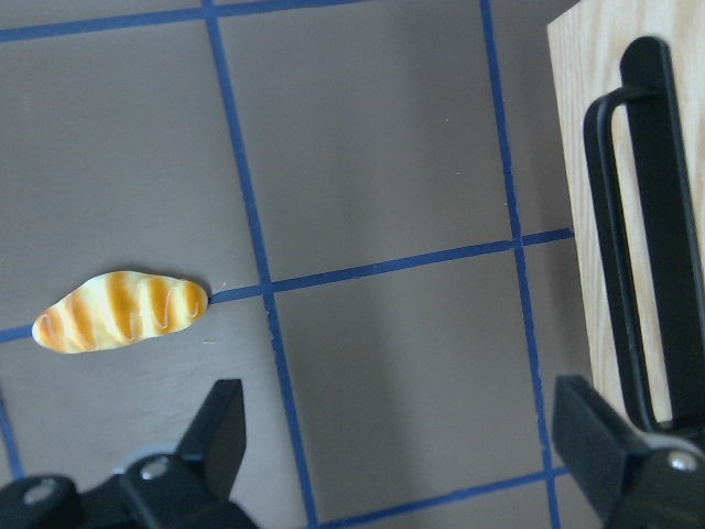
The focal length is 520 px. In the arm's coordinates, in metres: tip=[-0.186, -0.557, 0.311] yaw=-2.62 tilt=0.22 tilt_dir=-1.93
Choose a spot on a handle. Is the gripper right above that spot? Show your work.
Handle: pixel (647, 93)
Spot straight below the gripper: (324, 283)
Offset right in the picture ≈ 0.158 m
Offset up in the picture ≈ 0.120 m
Picture right, in the arm's axes = (cos(yaw), sin(yaw)) = (cos(-2.62), sin(-2.62)) = (-0.867, -0.498)
Picture up, in the arm's axes = (-sin(yaw), cos(yaw)) = (0.498, -0.867)
Move = offset right × picture right + offset up × picture up = 0.158 × (-0.867, -0.498) + 0.120 × (0.498, -0.867) = (-0.077, -0.183) m
Target = tip + move = (-0.186, -0.557) + (-0.077, -0.183) = (-0.263, -0.740) m
Distance to move = √((-0.077)² + (-0.183)²) = 0.199 m
Lined up (within 0.02 m)? 0.199 ≥ 0.02, so no
